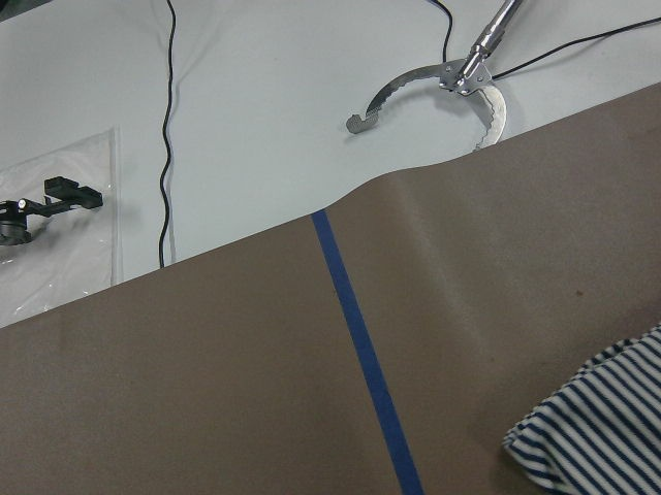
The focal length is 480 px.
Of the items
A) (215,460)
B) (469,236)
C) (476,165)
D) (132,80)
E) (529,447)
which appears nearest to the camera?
(529,447)

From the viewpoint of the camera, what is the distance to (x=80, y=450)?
28.5 centimetres

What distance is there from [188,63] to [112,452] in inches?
19.88

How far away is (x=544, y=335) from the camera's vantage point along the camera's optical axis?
0.841 ft

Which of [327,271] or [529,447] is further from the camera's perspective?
[327,271]

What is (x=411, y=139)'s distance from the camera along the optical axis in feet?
1.576

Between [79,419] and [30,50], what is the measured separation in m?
0.676

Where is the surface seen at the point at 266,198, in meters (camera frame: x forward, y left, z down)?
(0.484, 0.065, -0.052)

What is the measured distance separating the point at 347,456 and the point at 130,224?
36.5 cm

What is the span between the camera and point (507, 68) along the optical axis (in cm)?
50.0

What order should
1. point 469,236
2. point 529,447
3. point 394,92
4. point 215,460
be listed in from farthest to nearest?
point 394,92 → point 469,236 → point 215,460 → point 529,447

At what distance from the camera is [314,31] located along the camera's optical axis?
0.601 metres

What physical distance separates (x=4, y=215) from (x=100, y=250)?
0.336 feet

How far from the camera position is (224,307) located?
0.310 meters

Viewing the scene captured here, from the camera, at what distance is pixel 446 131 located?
1.559 ft

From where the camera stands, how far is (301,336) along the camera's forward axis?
288 mm

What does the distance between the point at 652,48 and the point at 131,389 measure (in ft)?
1.812

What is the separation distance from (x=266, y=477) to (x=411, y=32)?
50.1 cm

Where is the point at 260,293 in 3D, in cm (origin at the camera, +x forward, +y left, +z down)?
(30.9, 4.5, 2.8)

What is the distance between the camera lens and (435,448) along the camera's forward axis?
242 millimetres

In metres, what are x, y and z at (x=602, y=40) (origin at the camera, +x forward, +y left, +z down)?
(0.491, -0.279, -0.215)

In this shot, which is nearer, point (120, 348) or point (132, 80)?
point (120, 348)

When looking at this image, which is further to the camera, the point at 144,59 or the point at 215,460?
the point at 144,59
